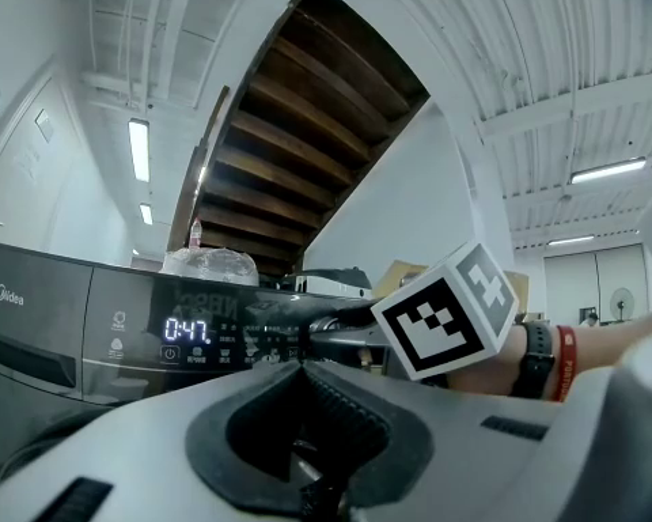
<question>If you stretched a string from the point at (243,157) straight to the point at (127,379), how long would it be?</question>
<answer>5.2 ft.</answer>
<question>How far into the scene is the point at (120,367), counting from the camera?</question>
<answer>0.4 ft.</answer>
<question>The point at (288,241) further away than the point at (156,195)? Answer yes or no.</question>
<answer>No.</answer>
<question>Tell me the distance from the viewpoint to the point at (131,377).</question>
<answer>0.4 ft.</answer>
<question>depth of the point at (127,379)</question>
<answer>0.4 ft.</answer>
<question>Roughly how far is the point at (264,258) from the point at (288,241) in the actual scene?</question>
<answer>1.2 ft.</answer>
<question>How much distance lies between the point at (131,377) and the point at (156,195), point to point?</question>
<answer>13.1 ft.</answer>
